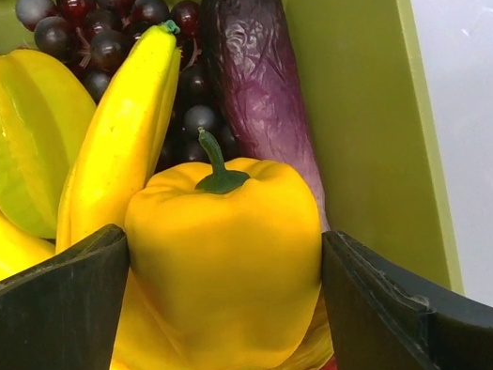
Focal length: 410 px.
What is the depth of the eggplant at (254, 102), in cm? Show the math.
Real size: about 3.7 cm
Edge pixels: (223, 110), (300, 92)
Size in the image = sqrt((300 - 223)^2 + (110 - 92)^2) = 79 px
Distance from the camera = focal length * real size / size in the image = 410 * 3.7 / 79 = 19.2 cm
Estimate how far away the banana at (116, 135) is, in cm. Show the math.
Real size: about 2.4 cm
Edge pixels: (90, 124), (153, 151)
Size in the image = sqrt((153 - 90)^2 + (151 - 124)^2) = 69 px
Distance from the camera = focal length * real size / size in the image = 410 * 2.4 / 69 = 14.3 cm
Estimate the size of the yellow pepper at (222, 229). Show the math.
Real size: about 8.7 cm
Edge pixels: (206, 132), (247, 369)
Size in the image = sqrt((247 - 206)^2 + (369 - 132)^2) = 241 px
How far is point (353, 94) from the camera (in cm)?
17.6
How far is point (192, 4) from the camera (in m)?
0.220
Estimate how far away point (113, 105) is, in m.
0.142
